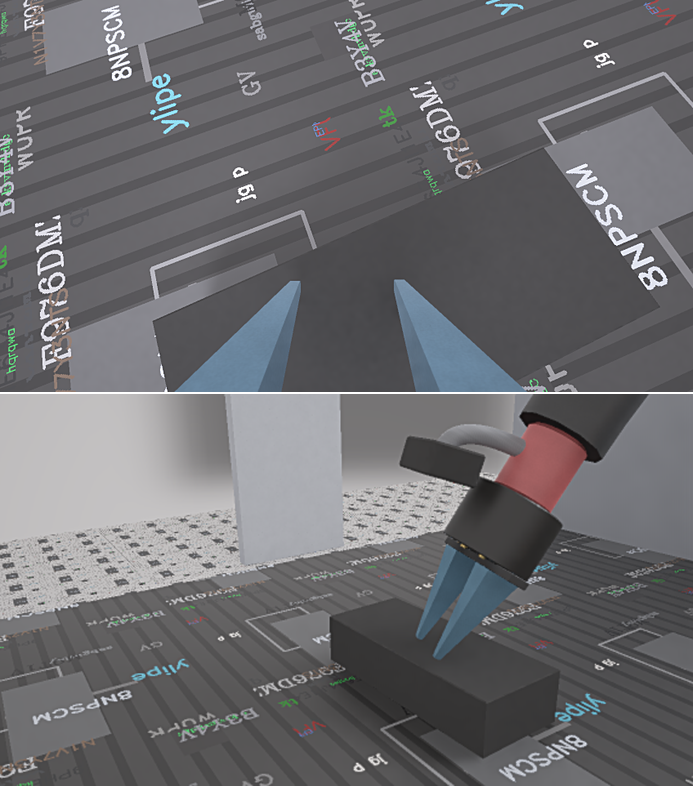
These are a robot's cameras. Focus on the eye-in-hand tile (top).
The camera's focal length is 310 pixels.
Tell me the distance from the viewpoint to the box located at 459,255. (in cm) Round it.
About 13 centimeters
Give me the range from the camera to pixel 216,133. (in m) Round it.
About 0.20 meters
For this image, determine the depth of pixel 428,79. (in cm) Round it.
About 21 centimeters
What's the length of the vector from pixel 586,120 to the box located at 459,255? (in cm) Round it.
About 14 centimeters
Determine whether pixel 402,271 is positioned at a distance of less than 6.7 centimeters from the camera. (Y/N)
N
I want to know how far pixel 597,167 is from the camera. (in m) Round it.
About 0.18 meters
